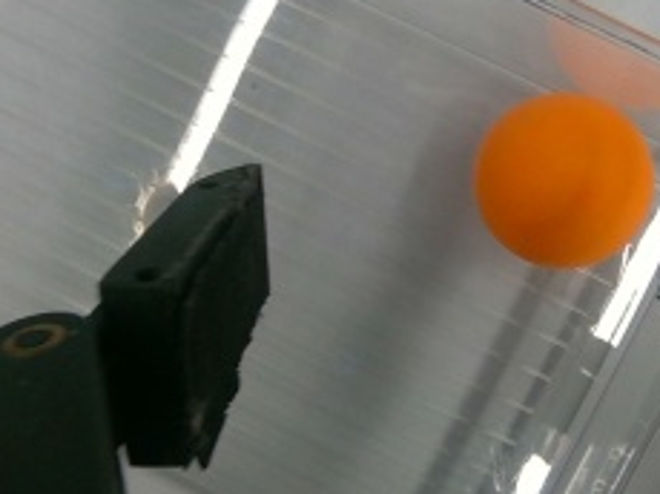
The width across the orange ball located at 563,159 works out to 38 mm.
The orange ball located at 563,159 has a depth from the camera of 133 mm.
